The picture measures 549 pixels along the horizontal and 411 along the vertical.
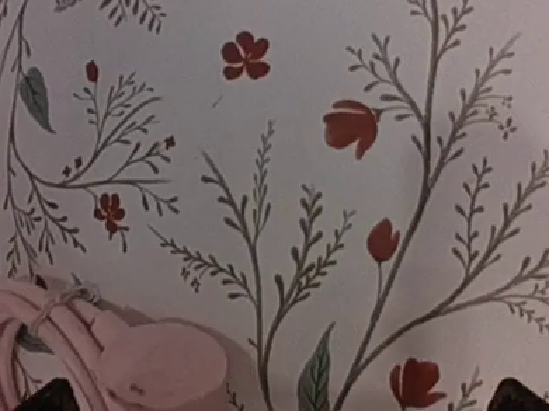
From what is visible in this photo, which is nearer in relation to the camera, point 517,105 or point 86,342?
point 517,105

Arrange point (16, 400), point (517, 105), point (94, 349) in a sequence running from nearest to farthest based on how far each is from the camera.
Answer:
1. point (517, 105)
2. point (94, 349)
3. point (16, 400)

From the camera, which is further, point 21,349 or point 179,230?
point 21,349

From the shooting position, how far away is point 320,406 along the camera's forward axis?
134 mm

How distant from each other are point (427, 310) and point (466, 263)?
17 millimetres

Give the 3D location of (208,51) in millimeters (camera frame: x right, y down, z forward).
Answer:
(-21, -49, 145)

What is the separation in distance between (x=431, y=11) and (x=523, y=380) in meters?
0.105

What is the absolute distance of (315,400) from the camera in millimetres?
134

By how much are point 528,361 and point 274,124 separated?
0.099m

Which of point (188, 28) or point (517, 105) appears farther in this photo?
point (188, 28)

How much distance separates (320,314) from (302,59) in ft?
0.242

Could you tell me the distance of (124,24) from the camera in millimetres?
158

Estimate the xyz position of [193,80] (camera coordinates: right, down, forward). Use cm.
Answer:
(-2.6, -4.0, 14.7)

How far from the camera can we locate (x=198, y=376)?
0.125 metres

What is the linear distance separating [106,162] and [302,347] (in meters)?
0.091

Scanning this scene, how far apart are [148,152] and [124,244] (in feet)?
0.107

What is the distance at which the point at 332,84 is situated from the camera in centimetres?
13.1

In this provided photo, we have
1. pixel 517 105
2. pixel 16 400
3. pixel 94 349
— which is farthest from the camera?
pixel 16 400

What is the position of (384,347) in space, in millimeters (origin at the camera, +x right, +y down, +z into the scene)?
(30, 40, 127)

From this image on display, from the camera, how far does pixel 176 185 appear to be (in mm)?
150

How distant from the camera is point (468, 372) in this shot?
0.119 m

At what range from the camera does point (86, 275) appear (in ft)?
0.540

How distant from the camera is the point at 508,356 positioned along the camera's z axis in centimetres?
11.5
